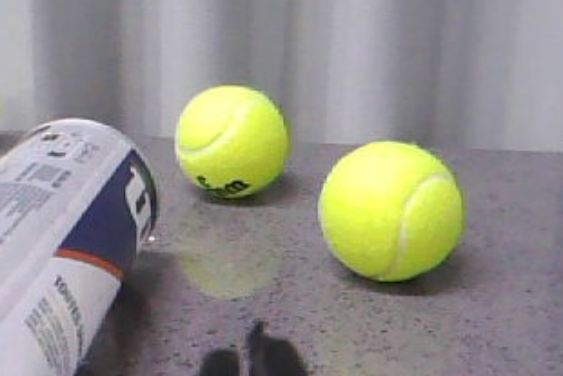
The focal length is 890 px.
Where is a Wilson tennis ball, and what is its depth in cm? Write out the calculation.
Position in the image: (229, 131)
Opposite edges: (175, 142), (287, 142)
Span in the image = 287 - 175 = 112 px
Actual span ~ 6.7 cm
Distance = focal length * actual span / span in the image = 890 * 6.7 / 112 = 53.2 cm
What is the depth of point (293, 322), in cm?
38.2
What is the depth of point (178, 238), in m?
0.470
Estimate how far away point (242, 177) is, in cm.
51.7
